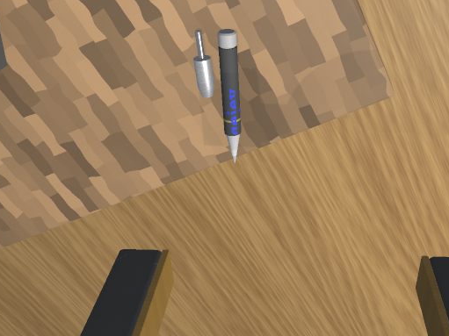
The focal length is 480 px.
How far apart are the jaw tips and the plug? [inches] No need to be exact.
7 inches

How far should the end effector advance along its axis to be level with the marker? [inches] No need to be exact.
7 inches

Tell me whether the marker is left or right of the end effector.
left

